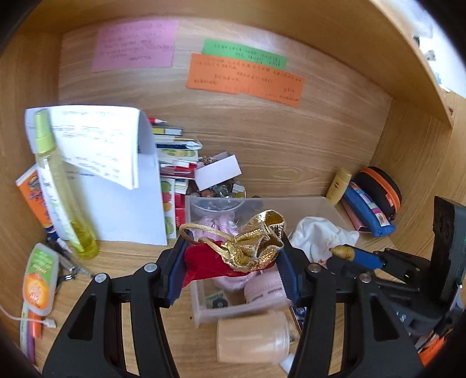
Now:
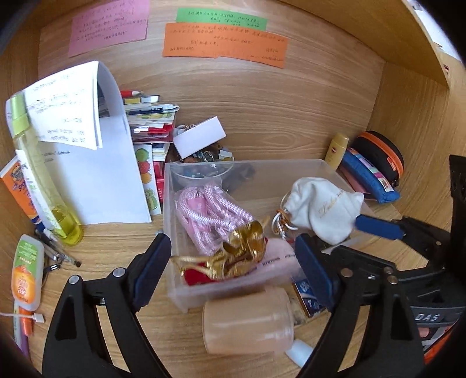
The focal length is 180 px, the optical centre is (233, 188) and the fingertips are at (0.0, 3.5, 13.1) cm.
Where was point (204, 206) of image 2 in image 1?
[218, 236]
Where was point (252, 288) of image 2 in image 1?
[258, 311]
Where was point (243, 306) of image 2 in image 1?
[250, 324]
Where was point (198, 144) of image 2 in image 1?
[215, 180]
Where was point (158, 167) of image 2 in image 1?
[178, 198]
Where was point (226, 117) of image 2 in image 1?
[241, 152]
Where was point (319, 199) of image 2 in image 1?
[320, 237]
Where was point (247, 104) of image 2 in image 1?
[262, 140]
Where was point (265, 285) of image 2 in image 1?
[269, 308]
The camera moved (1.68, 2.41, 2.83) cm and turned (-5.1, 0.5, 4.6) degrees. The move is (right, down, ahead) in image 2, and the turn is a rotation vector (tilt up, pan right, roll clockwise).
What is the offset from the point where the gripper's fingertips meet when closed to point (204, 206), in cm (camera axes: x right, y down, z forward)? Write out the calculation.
Match in image 1: (218, 236)
Lens distortion: small
Without the rotation = (218, 236) rotated by (5.1, -0.5, -4.6) degrees = (220, 220)
Disparity in x = 220 - 204 = 16 px
Pixels from centre = 220 - 233 = -13 px
Depth = (focal length × move right - pixels from centre × move ahead) / disparity = (180 × 1.68 - (-13) × 2.83) / 16 = (302.4 - (-36.79)) / 16 = 339.19 / 16 = 21.2 cm
Right of the camera = (x - centre x) × depth / focal length = (204 - 233) × 21.2 / 180 = -3.4 cm
Down from the camera = (y - centre y) × depth / focal length = (206 - 188) × 21.2 / 180 = 2.1 cm
From the fingertips = (right, down, depth) - fingertips = (-3.4, 2.1, 21.2) - (0.0, 3.5, 13.1) = (-3.4, -1.4, 8.1) cm
Would the fingertips close on that exact spot? no
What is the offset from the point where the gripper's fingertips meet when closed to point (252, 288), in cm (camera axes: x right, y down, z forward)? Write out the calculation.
Match in image 1: (258, 311)
Lens distortion: too large to triangulate
Depth by eye ≈ 13.2 cm
Right of the camera ≈ 1.6 cm
Down from the camera ≈ 8.3 cm
From the fingertips = (right, down, depth) - fingertips = (1.6, 8.3, 13.2) - (0.0, 3.5, 13.1) = (1.6, 4.8, 0.1) cm
Would the fingertips close on that exact spot? no
